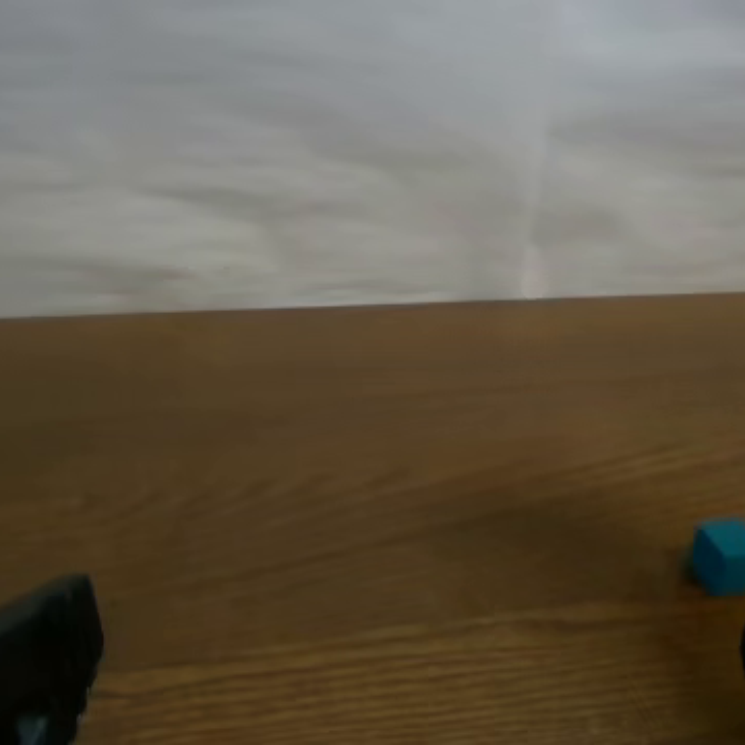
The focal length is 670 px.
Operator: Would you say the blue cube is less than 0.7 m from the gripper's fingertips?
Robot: Yes.
